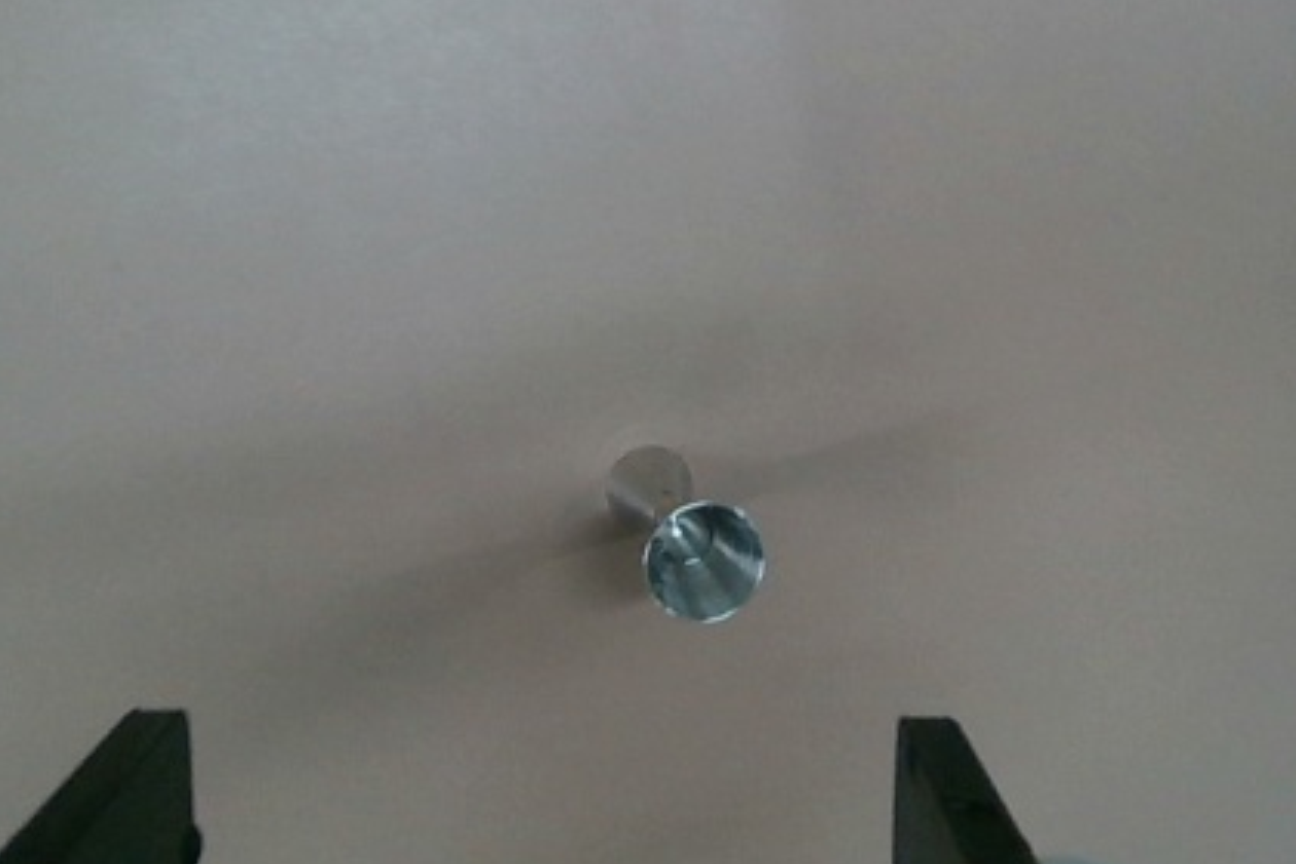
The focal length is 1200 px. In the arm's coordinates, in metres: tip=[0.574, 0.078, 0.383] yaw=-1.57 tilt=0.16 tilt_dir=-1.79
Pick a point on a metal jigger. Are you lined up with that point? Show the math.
Metal jigger: at (708, 550)
Spot straight below the gripper: (470, 321)
Offset right in the picture ≈ 0.086 m
Offset up in the picture ≈ -0.078 m
Picture right, in the arm's axes = (cos(yaw), sin(yaw)) = (cos(-1.57), sin(-1.57)) = (0.001, -1.000)
Picture up, in the arm's axes = (-sin(yaw), cos(yaw)) = (1.000, 0.001)
Move = offset right * picture right + offset up * picture up = 0.086 * (0.001, -1.000) + (-0.078) * (1.000, 0.001) = (-0.078, -0.086) m
New position = tip + move = (0.574, 0.078) + (-0.078, -0.086) = (0.496, -0.008) m
Length of the move = sqrt((-0.078)^2 + (-0.086)^2) = 0.116 m
Lined up (within 0.02 m)? 0.116 >= 0.02, so no
